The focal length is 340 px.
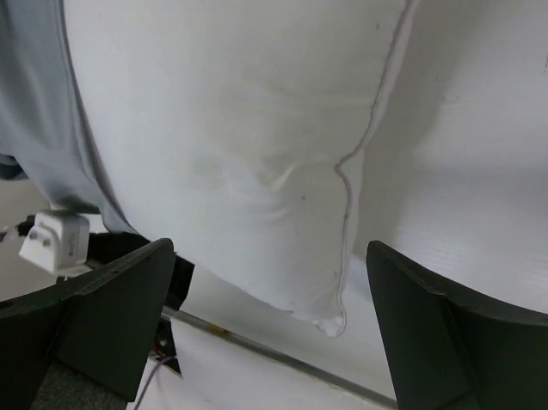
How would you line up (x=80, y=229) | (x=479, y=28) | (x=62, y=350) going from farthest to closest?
(x=80, y=229) → (x=479, y=28) → (x=62, y=350)

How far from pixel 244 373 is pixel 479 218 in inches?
15.64

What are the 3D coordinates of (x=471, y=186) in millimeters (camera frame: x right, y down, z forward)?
(162, -16, 273)

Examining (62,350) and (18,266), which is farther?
(18,266)

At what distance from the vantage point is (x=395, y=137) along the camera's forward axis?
297 mm

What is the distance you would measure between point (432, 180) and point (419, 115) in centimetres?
5.6

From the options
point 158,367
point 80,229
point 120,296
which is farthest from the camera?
point 158,367

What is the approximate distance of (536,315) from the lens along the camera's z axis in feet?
0.229

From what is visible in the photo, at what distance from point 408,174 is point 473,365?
25.3cm

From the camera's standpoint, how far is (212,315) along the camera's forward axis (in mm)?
520

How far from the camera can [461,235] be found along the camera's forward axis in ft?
0.943

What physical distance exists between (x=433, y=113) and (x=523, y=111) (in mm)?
62

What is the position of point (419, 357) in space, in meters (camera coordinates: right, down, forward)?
(0.040, 0.042, 0.092)

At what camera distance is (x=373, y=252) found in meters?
0.138

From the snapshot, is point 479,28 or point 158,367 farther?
point 158,367

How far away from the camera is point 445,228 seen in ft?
0.964

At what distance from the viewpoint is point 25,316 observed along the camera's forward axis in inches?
2.62

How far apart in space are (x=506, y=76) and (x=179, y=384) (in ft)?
2.207

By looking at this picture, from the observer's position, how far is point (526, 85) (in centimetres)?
23.7

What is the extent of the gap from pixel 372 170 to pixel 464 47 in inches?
4.76

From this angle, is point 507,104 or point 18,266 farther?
point 18,266

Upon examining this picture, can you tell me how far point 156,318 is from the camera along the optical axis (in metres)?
0.129

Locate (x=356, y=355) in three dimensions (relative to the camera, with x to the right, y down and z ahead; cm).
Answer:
(9.5, 17.3, 38.7)
